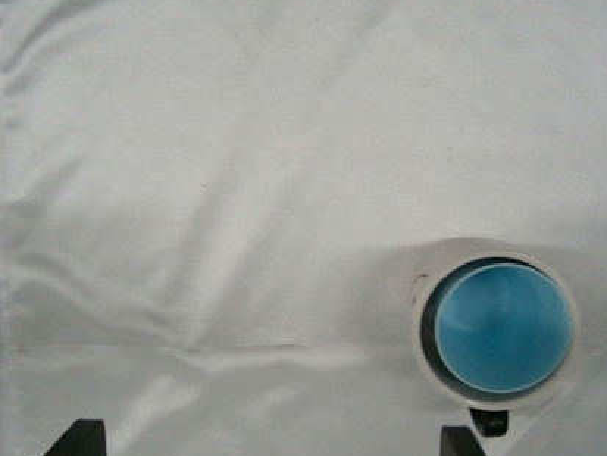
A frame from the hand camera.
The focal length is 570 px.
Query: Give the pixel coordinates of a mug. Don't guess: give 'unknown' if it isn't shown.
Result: (493, 256)
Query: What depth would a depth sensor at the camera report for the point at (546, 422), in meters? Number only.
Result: 0.408
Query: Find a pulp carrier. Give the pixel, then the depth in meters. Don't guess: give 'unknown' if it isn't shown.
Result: unknown
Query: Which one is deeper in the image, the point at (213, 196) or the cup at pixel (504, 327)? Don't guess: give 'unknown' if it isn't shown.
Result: point at (213, 196)
